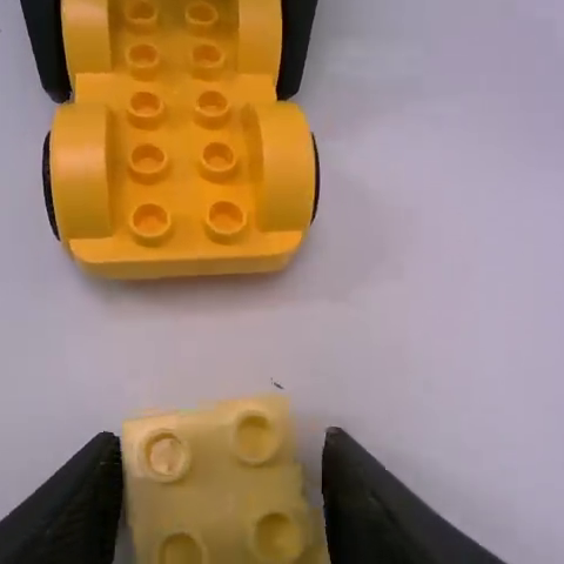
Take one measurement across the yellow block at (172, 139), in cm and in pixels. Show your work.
Real span ≈ 5.5 cm
Edges: (52, 139), (311, 139)
Apparent span = 311 - 52 = 259 px
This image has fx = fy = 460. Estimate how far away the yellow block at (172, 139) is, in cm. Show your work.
Distance = focal length * real span / apparent span = 460 * 5.5 / 259 = 9.8 cm
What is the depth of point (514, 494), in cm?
10.2
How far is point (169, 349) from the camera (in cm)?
11.2
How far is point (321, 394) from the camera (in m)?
0.109
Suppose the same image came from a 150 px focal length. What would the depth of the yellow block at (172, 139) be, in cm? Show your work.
Distance = focal length * real span / apparent span = 150 * 5.5 / 259 = 3.2 cm
